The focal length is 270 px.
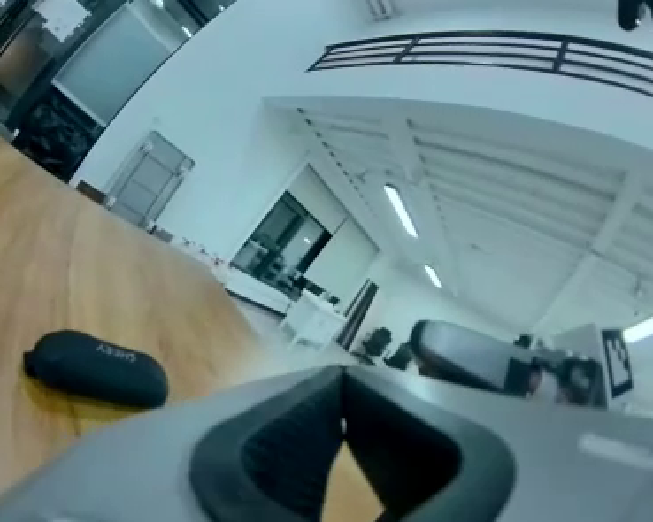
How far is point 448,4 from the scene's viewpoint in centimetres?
218.0

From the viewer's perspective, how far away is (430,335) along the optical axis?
0.153 m

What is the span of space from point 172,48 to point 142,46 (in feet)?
1.077

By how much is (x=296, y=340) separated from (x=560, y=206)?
352.5cm

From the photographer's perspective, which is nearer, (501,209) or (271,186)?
(501,209)

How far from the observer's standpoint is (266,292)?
13.550 ft

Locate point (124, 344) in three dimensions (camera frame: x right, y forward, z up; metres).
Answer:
(-0.289, 0.330, -0.124)

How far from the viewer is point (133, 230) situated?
0.720 meters

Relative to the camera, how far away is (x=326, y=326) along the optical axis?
409.2 cm

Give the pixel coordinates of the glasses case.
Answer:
(98, 368)

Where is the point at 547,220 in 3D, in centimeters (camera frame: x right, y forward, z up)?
(185.8, 184.0, 31.1)

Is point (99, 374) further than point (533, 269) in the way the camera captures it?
No

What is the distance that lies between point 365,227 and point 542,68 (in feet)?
12.498

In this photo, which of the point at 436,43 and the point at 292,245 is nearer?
the point at 436,43

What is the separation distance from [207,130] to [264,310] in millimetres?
2777

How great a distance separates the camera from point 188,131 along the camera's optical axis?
8.259 ft

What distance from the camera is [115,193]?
2.293 m

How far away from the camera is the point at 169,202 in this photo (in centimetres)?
271.0
